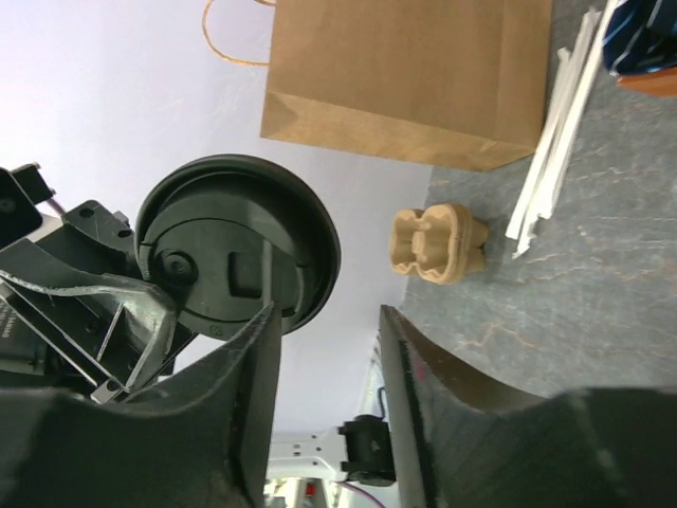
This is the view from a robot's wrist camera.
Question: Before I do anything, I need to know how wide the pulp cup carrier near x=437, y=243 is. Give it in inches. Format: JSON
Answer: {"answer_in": 4.2}

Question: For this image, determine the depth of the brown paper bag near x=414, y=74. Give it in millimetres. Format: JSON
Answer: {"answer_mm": 422}

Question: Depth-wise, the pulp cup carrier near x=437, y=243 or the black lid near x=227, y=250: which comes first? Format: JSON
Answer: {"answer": "black lid"}

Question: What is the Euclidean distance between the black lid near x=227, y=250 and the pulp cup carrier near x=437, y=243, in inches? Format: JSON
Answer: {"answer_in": 18.6}

